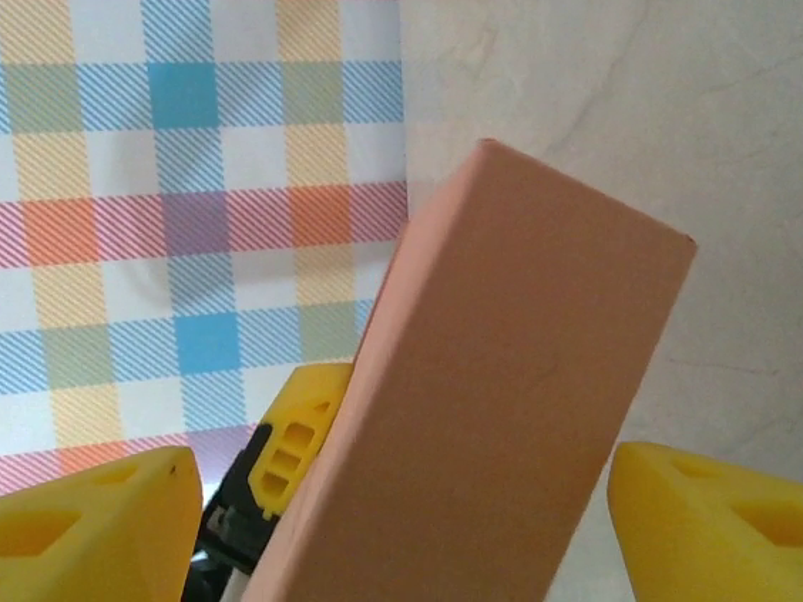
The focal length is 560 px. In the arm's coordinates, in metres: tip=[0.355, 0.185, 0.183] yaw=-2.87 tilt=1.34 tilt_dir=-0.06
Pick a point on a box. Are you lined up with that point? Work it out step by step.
Box: at (500, 390)
Where the gripper would land, going straight down: (402, 473)
Gap right in the image ≈ 0.005 m
Gap up in the image ≈ 0.014 m
Image right, in the arm's axes = (cos(yaw), sin(yaw)) = (cos(-2.87), sin(-2.87)) = (-0.963, -0.268)
Image up, in the arm's axes = (-sin(yaw), cos(yaw)) = (0.268, -0.963)
Move = gap right * image right + gap up * image up = 0.005 * (-0.963, -0.268) + 0.014 * (0.268, -0.963) = (-0.001, -0.015) m
New position = tip + move = (0.355, 0.185) + (-0.001, -0.015) = (0.354, 0.170) m
Distance to move = sqrt((-0.001)^2 + (-0.015)^2) = 0.015 m
Lined up (within 0.02 m)? 0.015 < 0.02, so yes
